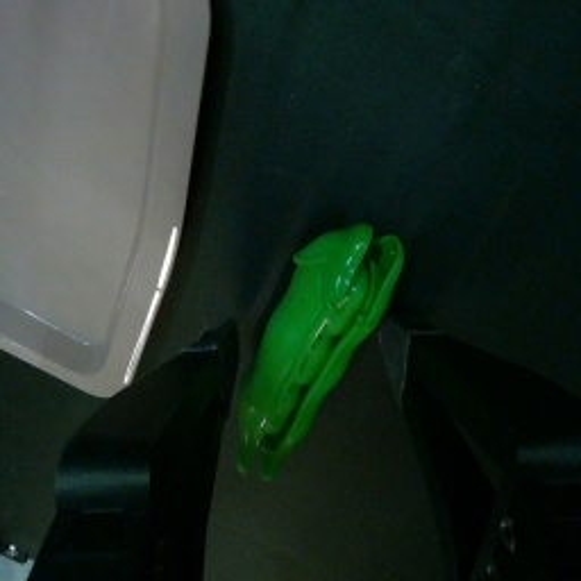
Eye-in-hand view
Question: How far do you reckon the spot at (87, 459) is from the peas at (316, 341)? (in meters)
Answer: 0.078 meters

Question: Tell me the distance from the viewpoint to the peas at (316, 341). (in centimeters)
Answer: 13.0 centimeters

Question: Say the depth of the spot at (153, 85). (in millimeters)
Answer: 128 millimeters

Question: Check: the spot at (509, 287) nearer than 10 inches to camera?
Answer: Yes

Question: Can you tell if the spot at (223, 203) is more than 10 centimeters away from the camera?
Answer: Yes

